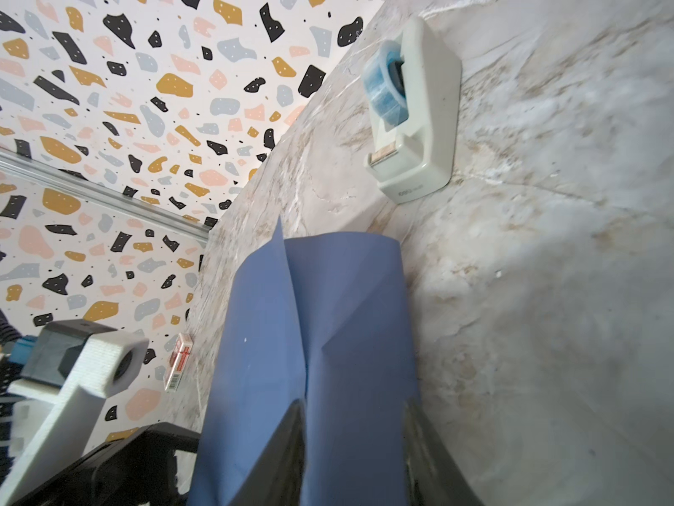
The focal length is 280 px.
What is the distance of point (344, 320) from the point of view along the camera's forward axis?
0.136 metres

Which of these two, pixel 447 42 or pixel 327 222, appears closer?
pixel 447 42

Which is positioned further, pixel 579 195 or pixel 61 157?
pixel 61 157

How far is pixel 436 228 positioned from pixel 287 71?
0.443 meters

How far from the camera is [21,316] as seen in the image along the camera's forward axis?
0.583 metres

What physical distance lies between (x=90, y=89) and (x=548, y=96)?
2.288ft

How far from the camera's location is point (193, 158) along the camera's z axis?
653mm

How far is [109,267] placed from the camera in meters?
0.695

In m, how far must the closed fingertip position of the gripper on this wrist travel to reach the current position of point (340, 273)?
0.067

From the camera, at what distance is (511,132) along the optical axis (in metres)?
0.163

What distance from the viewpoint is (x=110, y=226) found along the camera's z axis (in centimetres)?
72.6

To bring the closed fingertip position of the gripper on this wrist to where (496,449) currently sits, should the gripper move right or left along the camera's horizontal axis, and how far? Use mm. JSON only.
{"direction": "right", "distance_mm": 66}

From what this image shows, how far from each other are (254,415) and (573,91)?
0.227 meters

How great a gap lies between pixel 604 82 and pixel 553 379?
136mm

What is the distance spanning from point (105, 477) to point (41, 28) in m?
0.606

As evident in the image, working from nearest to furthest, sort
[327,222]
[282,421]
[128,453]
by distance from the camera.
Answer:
[282,421] → [128,453] → [327,222]

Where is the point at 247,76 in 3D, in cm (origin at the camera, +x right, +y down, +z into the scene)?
(-15.5, -29.0, 50.5)

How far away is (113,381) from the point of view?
0.578 feet

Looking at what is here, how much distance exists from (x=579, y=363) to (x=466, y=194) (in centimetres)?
10.3

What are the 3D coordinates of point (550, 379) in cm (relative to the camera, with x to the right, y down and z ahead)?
(9.0, 4.9, 11.4)

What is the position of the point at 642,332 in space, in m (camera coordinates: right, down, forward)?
(0.111, 0.027, 0.096)

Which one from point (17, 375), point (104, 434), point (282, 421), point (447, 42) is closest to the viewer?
point (282, 421)

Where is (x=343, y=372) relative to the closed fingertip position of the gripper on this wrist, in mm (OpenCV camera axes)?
(-2, 0, 31)

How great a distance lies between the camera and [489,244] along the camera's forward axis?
153 mm

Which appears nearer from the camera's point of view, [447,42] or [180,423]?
[447,42]

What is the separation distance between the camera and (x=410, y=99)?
191 mm

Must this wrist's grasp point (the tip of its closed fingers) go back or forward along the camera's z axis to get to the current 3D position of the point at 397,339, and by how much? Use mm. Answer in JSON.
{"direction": "forward", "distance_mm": 58}
